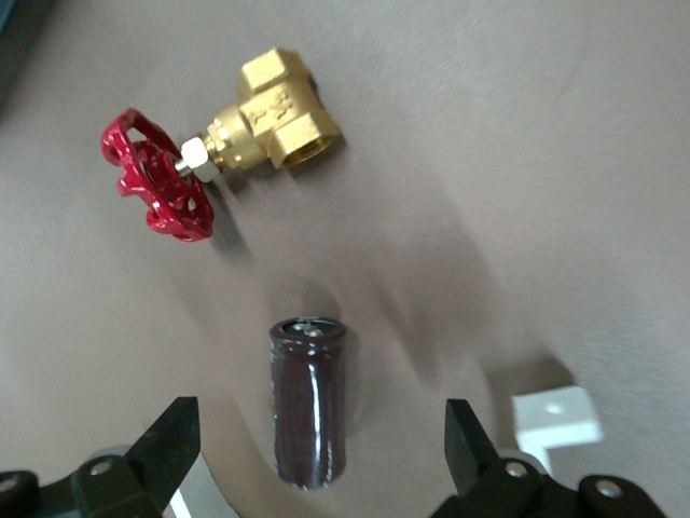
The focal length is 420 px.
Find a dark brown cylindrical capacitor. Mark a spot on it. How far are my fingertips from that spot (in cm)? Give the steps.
Where the fingertips would meet: at (322, 421), depth ≈ 16.4 cm
Dark brown cylindrical capacitor: at (307, 348), depth ≈ 15.6 cm
Forward = object depth - fingertip depth = 15.6 - 16.4 = -0.8 cm
Right of the fingertips ≈ -0.5 cm
Down from the fingertips ≈ -3.1 cm
Total distance = √(forward² + right² + down²) = √((-0.8)² + (-0.5)² + (-3.1)²) = 3.2 cm
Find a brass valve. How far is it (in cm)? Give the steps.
Pixel: (278, 121)
Edges: (175, 166), (314, 91)
Span in the image = √((314 - 175)² + (166 - 91)²) = 158 px
Actual span ≈ 5.7 cm
Distance from the camera = focal length × actual span / span in the image = 420 × 5.7 / 158 = 15.2 cm
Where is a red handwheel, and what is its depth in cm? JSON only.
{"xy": [180, 210], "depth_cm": 14.8}
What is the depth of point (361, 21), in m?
0.151
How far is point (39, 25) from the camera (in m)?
0.186
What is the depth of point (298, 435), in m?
0.160
